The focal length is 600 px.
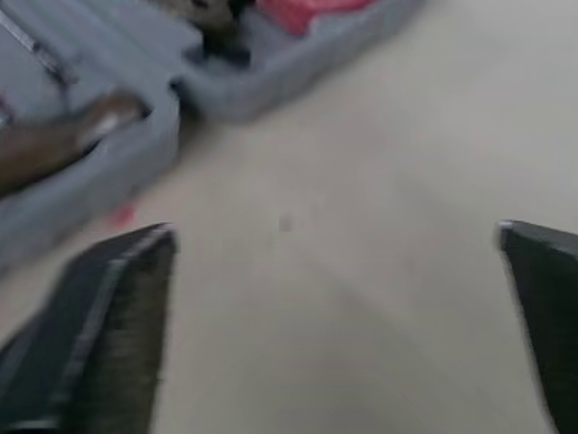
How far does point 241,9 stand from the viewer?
227mm

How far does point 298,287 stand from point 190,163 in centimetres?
5.7

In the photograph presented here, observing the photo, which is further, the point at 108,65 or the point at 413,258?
the point at 108,65

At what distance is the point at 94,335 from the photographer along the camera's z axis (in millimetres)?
64

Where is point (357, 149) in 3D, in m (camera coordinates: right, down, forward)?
(0.022, -0.022, 0.197)

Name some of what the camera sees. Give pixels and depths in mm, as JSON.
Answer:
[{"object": "case", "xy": [318, 39], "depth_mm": 209}]

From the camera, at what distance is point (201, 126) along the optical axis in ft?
0.663

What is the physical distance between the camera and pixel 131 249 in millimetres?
82

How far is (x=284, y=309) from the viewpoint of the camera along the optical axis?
16.2 centimetres

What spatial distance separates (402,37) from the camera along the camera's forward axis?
233 millimetres

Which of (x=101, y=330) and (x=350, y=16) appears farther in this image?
(x=350, y=16)

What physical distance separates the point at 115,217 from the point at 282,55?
7.7 cm

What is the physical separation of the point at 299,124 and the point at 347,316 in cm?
7.3

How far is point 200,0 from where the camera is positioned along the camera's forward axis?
0.223 meters

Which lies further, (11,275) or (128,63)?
(128,63)

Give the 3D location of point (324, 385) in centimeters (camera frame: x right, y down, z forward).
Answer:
(0.8, 4.1, 14.7)

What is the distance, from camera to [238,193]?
185 mm
